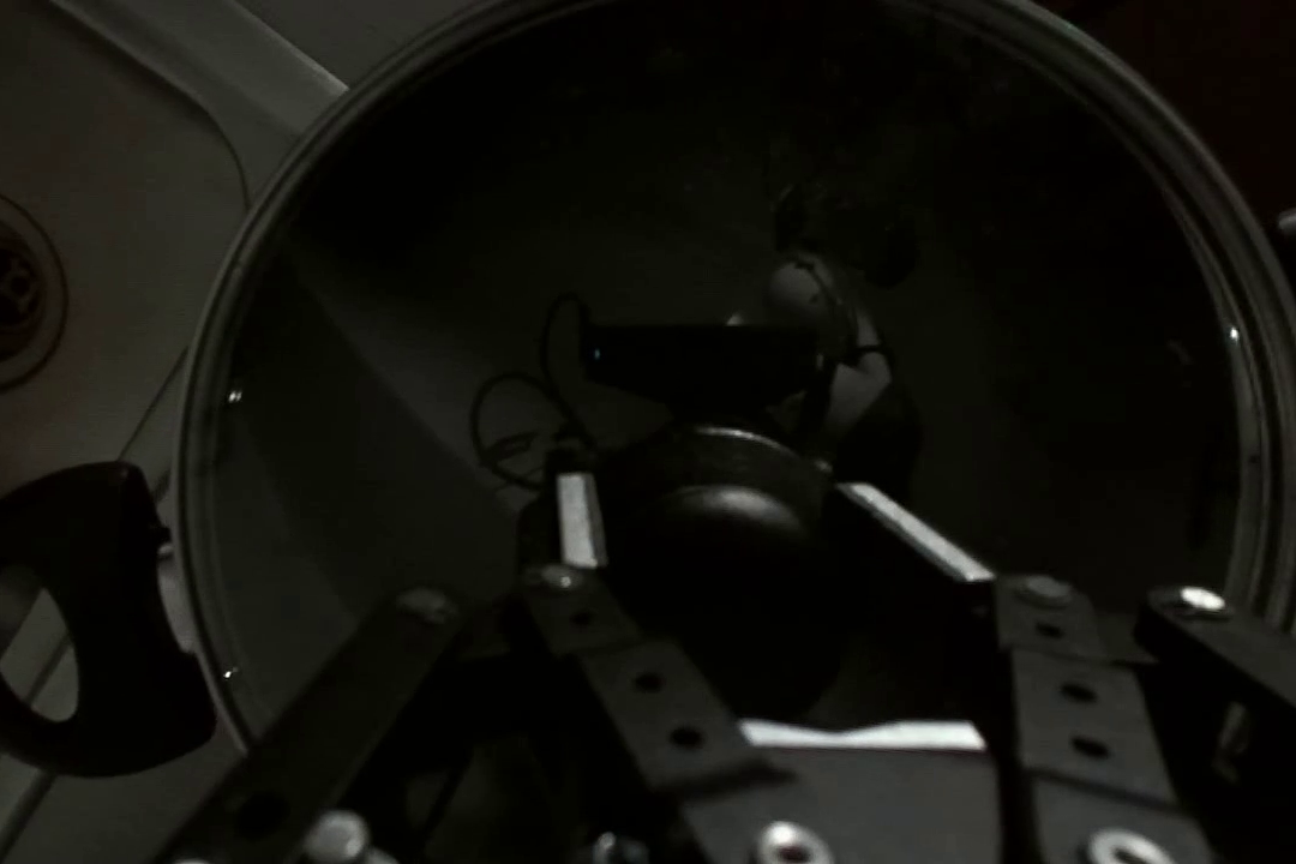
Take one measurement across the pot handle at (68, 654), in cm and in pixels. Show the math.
Actual span ≈ 8.0 cm
Endpoints: (24, 486), (100, 775)
Span in the image = √((100 - 24)² + (775 - 486)²) = 299 px
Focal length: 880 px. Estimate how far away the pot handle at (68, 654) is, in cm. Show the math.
Depth = focal length × actual span / span in the image = 880 × 8.0 / 299 = 23.5 cm
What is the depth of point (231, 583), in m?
0.22
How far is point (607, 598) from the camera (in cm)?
12.1
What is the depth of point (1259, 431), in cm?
19.3
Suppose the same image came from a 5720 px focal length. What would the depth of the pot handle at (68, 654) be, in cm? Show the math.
Depth = focal length × actual span / span in the image = 5720 × 8.0 / 299 = 153.0 cm
